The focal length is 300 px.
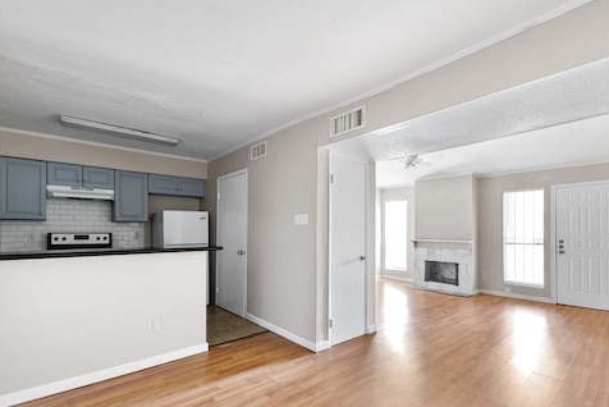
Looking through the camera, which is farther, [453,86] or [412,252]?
[412,252]

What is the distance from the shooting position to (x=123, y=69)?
2413 millimetres

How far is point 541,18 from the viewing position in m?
2.03

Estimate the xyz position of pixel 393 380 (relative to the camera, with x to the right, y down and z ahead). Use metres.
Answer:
(0.76, 1.56, 2.58)

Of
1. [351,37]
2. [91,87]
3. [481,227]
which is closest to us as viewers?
[351,37]

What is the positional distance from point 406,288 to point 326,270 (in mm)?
4334

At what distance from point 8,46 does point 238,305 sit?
3688 millimetres

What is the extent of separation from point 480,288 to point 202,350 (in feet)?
19.7

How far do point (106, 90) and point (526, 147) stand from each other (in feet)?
17.6

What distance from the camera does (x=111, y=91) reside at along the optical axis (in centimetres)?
275

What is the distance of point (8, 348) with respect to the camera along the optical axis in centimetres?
193

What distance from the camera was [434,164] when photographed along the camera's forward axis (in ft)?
19.3

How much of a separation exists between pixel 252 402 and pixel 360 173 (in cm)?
280

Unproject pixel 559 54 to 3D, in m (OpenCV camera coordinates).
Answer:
(1.45, -0.84, 1.98)

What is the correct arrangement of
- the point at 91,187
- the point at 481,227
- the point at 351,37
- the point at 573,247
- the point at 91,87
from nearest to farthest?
the point at 351,37 → the point at 91,87 → the point at 91,187 → the point at 573,247 → the point at 481,227

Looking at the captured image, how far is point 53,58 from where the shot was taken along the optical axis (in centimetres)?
219

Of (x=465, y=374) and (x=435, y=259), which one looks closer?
(x=465, y=374)

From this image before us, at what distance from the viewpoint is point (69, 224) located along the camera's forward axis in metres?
4.01

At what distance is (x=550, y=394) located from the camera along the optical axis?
2450 mm

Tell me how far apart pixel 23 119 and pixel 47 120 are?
0.81ft

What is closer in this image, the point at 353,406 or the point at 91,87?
the point at 353,406

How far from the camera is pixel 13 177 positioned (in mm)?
3443

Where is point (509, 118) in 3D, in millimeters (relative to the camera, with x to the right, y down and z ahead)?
(1574, -637, 2579)
